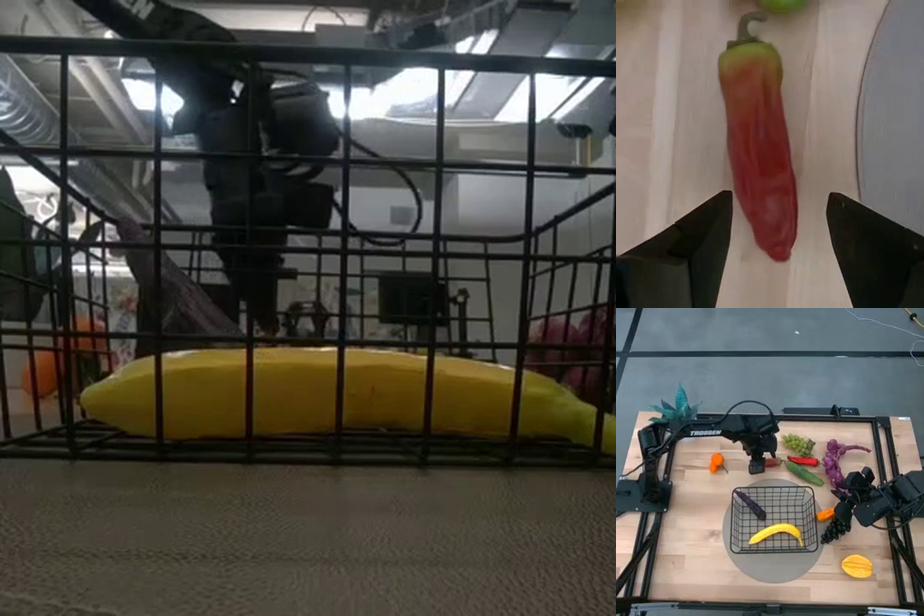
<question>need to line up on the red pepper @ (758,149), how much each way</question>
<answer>0.009 m left / 0.007 m up.</answer>
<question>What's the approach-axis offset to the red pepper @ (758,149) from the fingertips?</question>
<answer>Around 0.047 m.</answer>
